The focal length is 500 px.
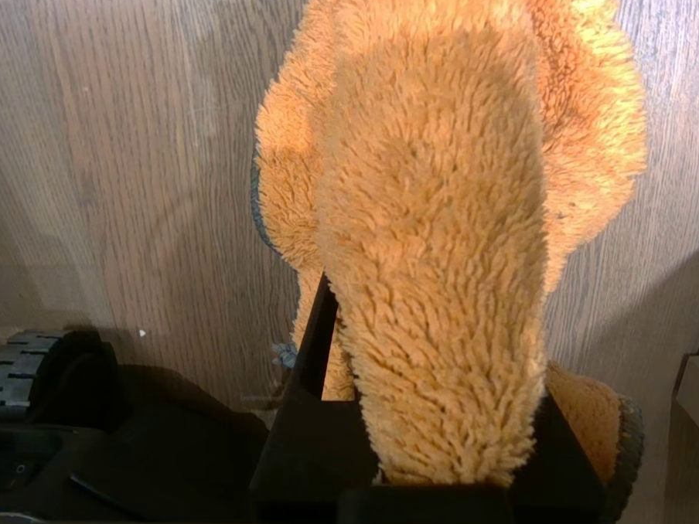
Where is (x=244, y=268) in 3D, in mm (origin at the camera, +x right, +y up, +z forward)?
(-104, -7, 502)

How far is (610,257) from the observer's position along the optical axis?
1.529ft

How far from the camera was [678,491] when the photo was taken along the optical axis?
58.6 cm

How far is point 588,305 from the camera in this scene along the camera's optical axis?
489mm

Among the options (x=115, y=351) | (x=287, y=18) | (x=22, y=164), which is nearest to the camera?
(x=287, y=18)

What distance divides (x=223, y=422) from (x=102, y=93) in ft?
1.229

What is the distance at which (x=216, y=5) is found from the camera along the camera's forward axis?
0.397 metres

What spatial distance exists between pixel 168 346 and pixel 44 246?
6.32 inches

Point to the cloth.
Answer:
(434,216)

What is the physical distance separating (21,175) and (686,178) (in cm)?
61.2

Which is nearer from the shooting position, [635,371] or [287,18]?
[287,18]

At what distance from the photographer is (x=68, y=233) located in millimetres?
502

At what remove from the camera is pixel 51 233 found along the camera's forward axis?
50.3 cm

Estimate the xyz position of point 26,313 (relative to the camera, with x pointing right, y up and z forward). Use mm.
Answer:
(-351, -56, 546)

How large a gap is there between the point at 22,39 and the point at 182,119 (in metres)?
0.146

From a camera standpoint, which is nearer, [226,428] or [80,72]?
[80,72]

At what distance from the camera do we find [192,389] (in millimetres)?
573

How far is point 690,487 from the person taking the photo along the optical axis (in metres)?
0.584
